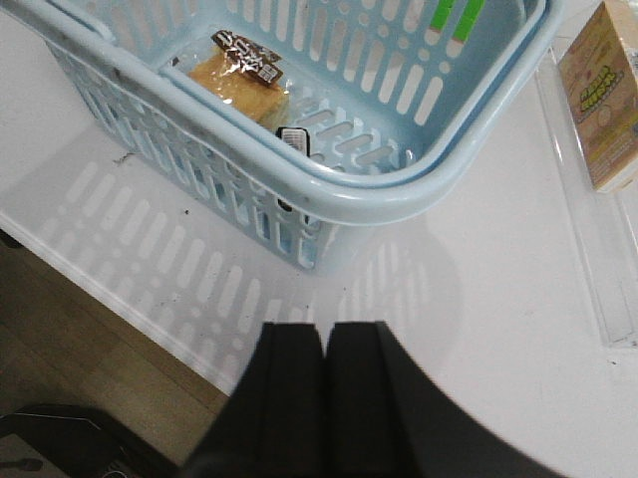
Question: Need to know if point (150,366) is further from the camera than point (583,373). (Y/N)
Answer: Y

Question: From the camera's point of view, is point (632,257) or point (81,69) farther away?
Answer: point (632,257)

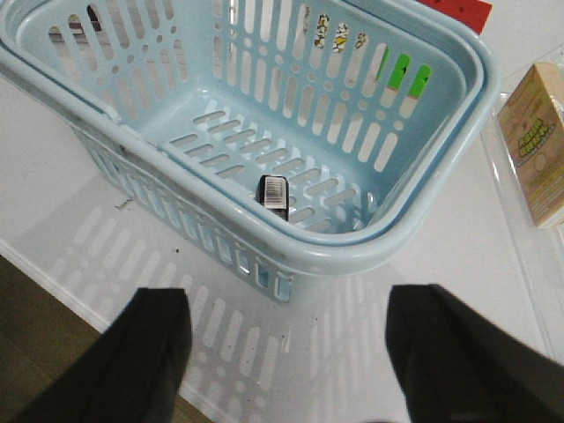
Question: Need to know if point (341,322) is further from the camera than point (62,389). (Y/N)
Answer: Y

Question: From the camera's point of view, is point (30,360) or point (86,148) farther away?
Answer: point (30,360)

